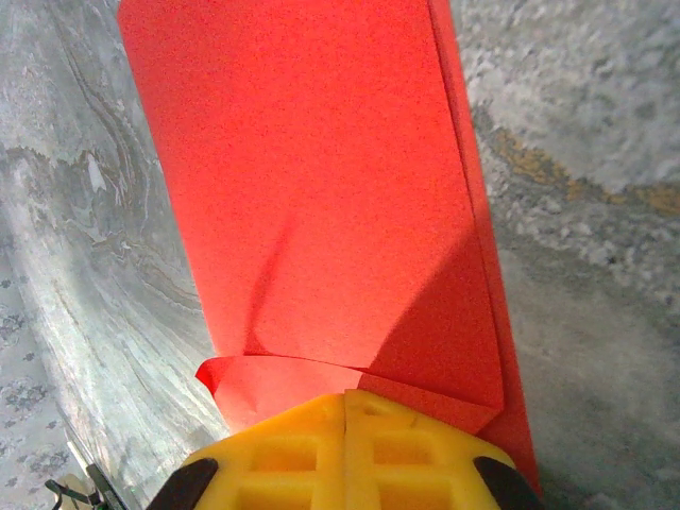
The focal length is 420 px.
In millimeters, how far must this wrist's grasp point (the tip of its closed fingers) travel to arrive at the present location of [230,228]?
56

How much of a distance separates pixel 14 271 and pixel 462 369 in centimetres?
70.7

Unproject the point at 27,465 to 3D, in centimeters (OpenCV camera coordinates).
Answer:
(-47.7, 31.9, 62.4)

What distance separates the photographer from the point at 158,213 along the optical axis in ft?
0.483

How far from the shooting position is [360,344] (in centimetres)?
8.6

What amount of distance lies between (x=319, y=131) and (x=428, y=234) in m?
0.029

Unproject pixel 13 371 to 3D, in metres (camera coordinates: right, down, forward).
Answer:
(-0.484, 0.171, 0.606)

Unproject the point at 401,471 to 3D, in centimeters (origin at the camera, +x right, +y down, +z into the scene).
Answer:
(0.9, 3.1, 6.0)

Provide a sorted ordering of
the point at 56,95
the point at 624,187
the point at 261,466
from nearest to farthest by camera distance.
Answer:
the point at 624,187
the point at 261,466
the point at 56,95

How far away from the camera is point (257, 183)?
9.8cm

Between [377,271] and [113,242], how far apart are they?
6.60 inches

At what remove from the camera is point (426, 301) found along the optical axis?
0.071 meters

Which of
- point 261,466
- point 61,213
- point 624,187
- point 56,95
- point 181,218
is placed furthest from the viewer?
point 61,213

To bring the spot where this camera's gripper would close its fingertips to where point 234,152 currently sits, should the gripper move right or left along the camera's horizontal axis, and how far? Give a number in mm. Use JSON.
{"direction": "left", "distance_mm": 27}

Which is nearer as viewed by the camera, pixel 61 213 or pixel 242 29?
pixel 242 29

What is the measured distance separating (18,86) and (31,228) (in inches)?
6.30

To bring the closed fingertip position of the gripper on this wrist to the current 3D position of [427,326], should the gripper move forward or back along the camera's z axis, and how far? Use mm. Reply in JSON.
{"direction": "back", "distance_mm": 21}

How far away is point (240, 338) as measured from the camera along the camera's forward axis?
125 mm

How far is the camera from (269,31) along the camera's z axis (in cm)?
8.1

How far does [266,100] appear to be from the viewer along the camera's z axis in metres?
0.088

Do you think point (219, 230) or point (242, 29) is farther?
point (219, 230)

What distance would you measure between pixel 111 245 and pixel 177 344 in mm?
70

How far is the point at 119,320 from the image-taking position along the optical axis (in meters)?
0.228

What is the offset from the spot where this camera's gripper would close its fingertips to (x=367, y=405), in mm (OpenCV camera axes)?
(4, -5, -11)

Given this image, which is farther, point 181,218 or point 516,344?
point 181,218

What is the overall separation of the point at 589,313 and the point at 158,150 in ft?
0.419

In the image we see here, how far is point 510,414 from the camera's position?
65mm
